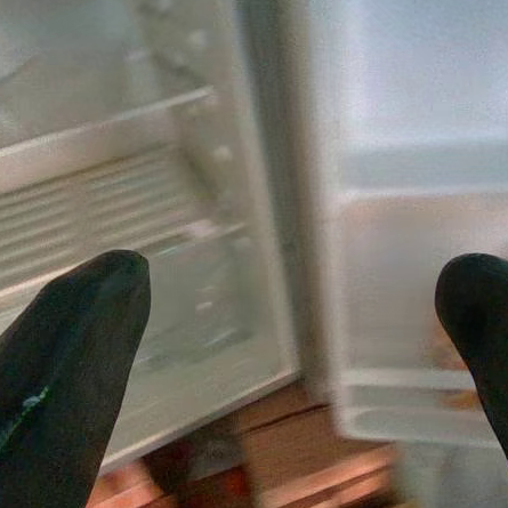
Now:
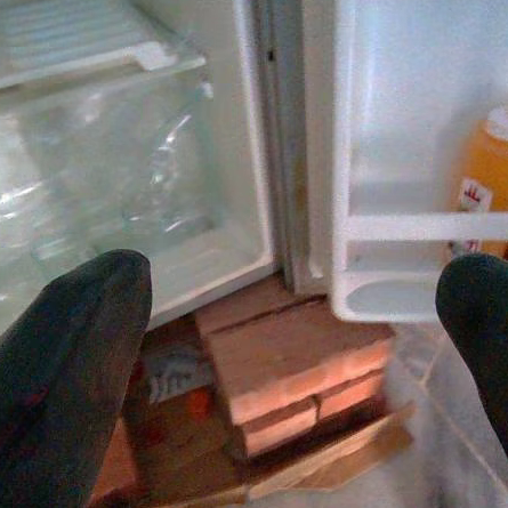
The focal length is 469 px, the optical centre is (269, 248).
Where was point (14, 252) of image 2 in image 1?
hidden
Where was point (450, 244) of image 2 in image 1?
[429, 390]
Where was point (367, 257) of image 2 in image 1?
[364, 395]
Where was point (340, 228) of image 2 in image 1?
[340, 379]
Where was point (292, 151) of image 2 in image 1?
[307, 306]
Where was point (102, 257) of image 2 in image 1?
on the gripper
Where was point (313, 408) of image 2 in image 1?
[329, 499]
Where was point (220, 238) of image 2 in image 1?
[253, 347]
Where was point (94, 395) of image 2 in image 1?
on the gripper
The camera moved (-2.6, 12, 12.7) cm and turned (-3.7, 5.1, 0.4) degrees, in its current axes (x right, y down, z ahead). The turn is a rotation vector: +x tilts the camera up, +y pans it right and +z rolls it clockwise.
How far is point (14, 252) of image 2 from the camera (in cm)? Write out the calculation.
In image 1: hidden, so can't triangulate
Depth ≈ 51.0 cm
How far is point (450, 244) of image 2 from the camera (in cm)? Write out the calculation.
In image 1: (429, 390)
Lens distortion: small
Without the rotation = (429, 390) rotated by (3.7, -5.1, -0.4) degrees = (382, 353)
Parallax in y = 353 - 244 = 109 px
Pixels from centre = 353 - 248 = 105 px
Depth = (focal length × move down - pixels from centre × move ahead) / parallax = (469 × 12 - 105 × 12.7) / 109 = (5628 - 1333.5) / 109 = 4294.5 / 109 = 39.4 cm
